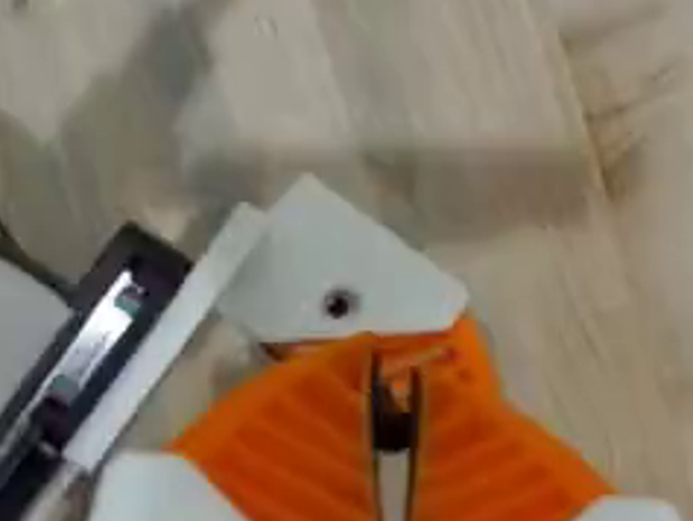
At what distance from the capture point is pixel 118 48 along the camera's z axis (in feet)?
1.40

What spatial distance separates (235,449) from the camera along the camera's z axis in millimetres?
170

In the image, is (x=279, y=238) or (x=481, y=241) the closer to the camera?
(x=279, y=238)

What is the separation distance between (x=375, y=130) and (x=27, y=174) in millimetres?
139

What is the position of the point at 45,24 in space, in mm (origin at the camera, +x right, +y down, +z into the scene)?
(-118, -92, 425)

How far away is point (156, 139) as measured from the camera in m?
0.43

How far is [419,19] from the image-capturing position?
431 mm

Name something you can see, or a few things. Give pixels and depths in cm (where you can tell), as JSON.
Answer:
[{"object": "thin black rod", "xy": [396, 402]}, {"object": "white mount", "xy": [334, 305], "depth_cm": 26.4}]

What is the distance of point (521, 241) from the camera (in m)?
0.44

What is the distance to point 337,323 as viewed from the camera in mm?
260

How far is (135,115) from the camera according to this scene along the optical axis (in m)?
0.43

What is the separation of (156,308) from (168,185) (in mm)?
196

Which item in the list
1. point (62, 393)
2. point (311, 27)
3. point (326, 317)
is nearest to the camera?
point (62, 393)

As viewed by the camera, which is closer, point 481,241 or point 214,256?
point 214,256

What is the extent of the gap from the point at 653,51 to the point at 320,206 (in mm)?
231

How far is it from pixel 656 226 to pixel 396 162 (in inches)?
4.36

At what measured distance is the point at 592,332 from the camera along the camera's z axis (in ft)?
1.45

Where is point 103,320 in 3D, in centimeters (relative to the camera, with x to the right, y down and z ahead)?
(-5.4, 1.4, 23.9)
